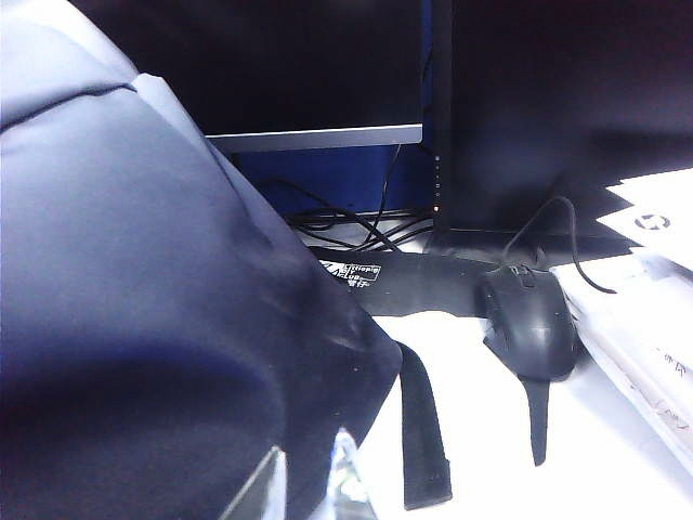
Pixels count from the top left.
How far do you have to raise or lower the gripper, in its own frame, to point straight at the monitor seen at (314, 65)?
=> About 0.2 inches up.
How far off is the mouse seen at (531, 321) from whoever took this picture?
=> 13.9 inches from the camera.
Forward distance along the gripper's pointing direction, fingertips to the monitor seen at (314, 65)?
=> 14.4 inches in the pointing direction.
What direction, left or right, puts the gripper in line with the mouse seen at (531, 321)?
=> From what I can see, right.
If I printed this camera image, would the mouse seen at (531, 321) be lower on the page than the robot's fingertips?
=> No.
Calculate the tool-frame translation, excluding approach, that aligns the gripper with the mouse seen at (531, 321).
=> The gripper should go 5.2 inches right and 5.6 inches down.
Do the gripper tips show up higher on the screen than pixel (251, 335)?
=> No.
